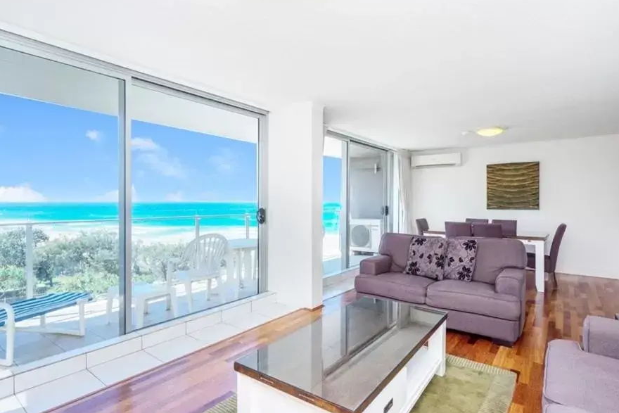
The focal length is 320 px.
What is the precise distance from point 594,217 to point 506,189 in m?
1.37

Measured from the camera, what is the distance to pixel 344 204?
17.0 feet

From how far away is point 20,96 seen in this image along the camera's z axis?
267 cm

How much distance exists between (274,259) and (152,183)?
63.5 inches

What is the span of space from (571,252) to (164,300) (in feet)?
20.5

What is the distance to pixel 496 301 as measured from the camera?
271 cm

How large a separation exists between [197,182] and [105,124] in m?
1.75

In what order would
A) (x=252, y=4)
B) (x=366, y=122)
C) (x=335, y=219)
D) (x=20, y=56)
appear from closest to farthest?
(x=252, y=4), (x=20, y=56), (x=366, y=122), (x=335, y=219)

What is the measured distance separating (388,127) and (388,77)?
2053mm

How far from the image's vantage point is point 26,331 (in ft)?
8.39

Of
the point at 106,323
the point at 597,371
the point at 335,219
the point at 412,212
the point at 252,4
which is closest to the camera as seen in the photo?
the point at 597,371

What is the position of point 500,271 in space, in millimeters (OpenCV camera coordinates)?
(1935, 661, 3161)

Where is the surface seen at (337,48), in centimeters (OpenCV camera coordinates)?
(20, -111, 228)

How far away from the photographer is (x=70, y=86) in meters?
2.79

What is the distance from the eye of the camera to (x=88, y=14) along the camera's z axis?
196 centimetres

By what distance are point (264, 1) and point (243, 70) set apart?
3.43 feet

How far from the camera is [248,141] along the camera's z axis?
4439mm

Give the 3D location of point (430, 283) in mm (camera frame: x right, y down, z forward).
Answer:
(1252, 792, 3266)

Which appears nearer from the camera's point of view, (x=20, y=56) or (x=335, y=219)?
(x=20, y=56)

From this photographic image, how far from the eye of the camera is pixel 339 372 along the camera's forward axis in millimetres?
1552

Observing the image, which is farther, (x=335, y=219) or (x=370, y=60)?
(x=335, y=219)

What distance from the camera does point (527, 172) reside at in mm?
5650

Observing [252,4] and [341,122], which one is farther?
[341,122]
